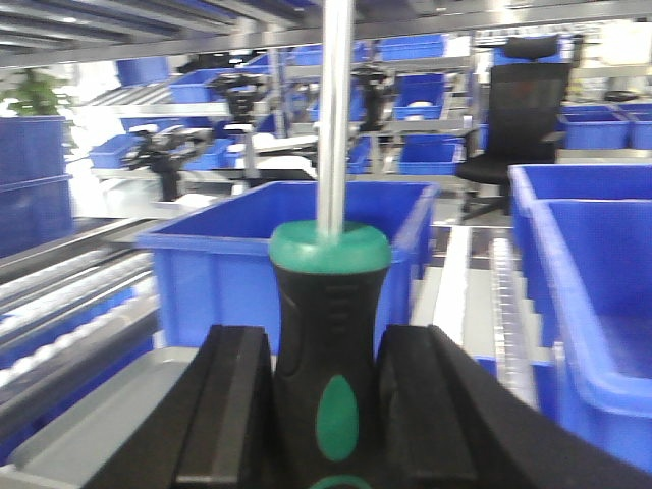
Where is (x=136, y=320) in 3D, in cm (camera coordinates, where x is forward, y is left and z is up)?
(76.0, 28.4, -13.7)

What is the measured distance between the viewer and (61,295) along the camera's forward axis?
3.093 ft

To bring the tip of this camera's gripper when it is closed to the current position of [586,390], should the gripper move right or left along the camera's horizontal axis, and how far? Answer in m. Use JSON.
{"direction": "right", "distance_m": 0.154}

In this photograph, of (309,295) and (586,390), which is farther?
(586,390)

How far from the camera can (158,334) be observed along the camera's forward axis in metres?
0.795

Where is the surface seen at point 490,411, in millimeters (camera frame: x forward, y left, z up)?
(85, -28, -31)

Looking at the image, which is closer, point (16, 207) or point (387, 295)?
point (387, 295)

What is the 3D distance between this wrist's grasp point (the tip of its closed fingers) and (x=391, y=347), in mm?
18

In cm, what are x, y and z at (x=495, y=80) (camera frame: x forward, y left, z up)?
(303.2, -101.4, 88.7)

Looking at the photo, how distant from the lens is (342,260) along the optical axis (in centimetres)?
10.5

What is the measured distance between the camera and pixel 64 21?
100.6 centimetres

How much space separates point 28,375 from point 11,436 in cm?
7.8

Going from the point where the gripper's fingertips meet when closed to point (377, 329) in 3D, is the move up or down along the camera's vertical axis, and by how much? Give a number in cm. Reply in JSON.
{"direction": "down", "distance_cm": 8.4}

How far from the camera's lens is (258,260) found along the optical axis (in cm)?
61.3

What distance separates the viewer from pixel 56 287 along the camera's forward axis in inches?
42.39

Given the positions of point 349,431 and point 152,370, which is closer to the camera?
point 349,431

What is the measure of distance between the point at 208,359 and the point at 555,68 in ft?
10.421

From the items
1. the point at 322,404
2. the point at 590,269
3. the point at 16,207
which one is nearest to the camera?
the point at 322,404

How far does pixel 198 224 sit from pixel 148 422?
28.00 inches

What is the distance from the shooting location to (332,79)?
4.54 inches

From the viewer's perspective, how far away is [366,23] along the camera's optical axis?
106.4 cm

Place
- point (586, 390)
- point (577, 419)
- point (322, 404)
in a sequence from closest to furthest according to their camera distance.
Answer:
1. point (322, 404)
2. point (586, 390)
3. point (577, 419)

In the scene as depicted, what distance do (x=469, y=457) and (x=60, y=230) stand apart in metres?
1.488

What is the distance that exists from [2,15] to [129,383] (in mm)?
735

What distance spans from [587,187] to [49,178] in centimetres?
129.3

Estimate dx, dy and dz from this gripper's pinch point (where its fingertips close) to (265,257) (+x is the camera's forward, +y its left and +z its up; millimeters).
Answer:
(487, 73, -4)

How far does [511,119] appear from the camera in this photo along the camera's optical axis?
9.839 feet
